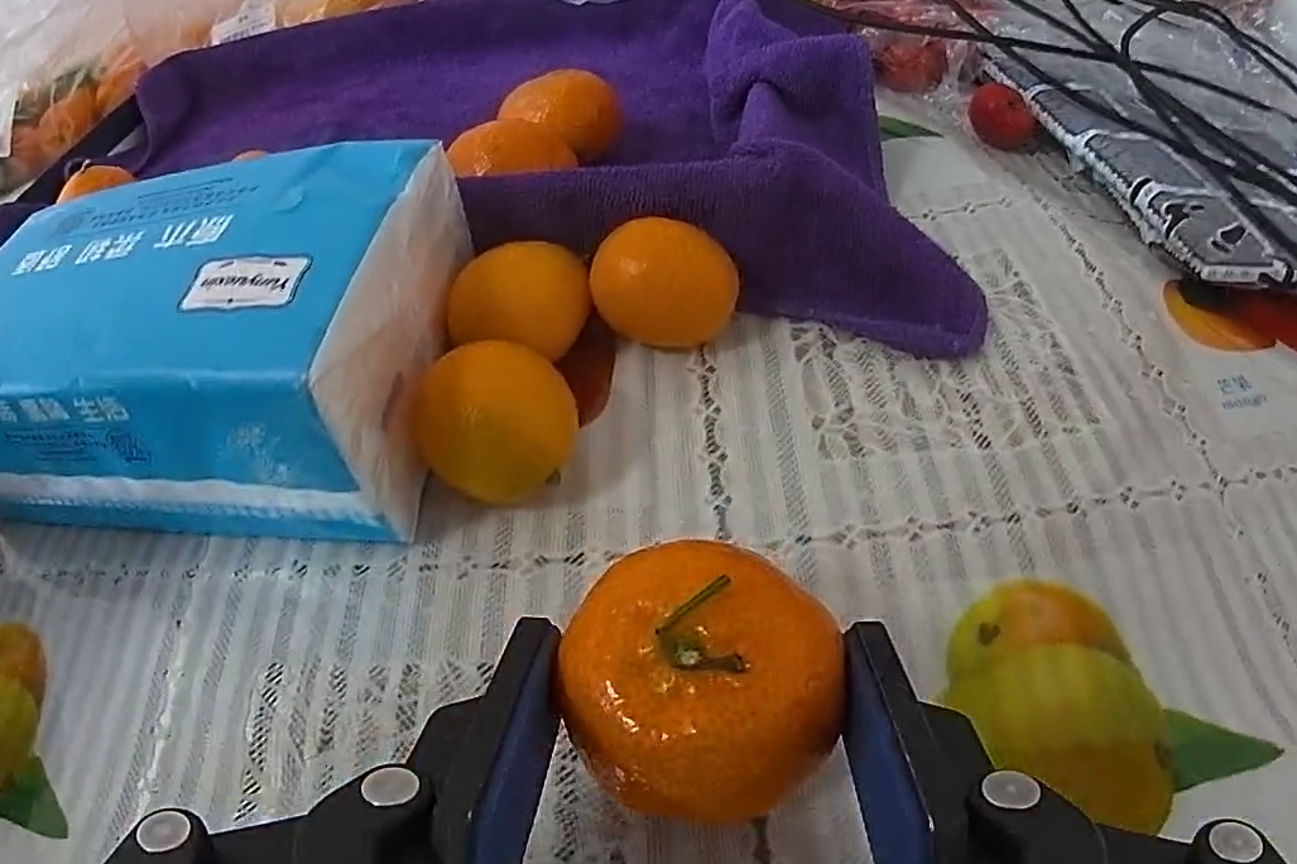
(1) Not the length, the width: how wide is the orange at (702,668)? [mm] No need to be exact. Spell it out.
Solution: forty millimetres
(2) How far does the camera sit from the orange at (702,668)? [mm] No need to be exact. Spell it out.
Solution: ninety-nine millimetres
